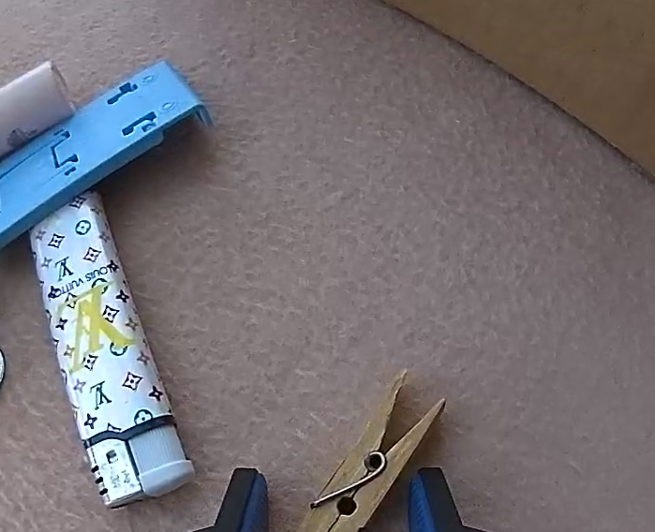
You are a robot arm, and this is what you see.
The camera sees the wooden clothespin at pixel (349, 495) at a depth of 11.2 centimeters.
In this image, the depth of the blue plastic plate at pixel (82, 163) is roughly 14.4 centimeters.
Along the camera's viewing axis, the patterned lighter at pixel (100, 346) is 12.6 centimeters out.
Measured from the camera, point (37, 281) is 14.5 centimeters away.
